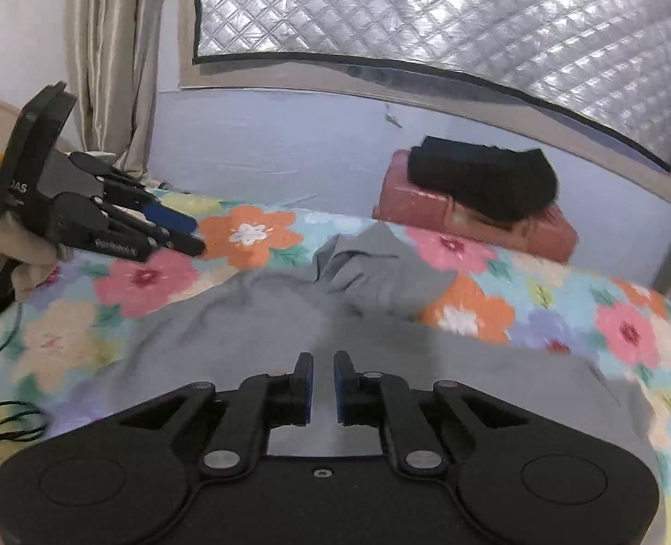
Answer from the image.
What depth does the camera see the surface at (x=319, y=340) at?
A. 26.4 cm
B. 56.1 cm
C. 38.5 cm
C. 38.5 cm

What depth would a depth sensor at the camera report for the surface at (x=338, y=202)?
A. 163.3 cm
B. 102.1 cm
B. 102.1 cm

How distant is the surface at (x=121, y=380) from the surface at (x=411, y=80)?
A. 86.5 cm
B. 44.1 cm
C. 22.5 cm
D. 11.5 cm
A. 86.5 cm

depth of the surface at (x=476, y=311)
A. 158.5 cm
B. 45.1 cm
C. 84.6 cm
B. 45.1 cm

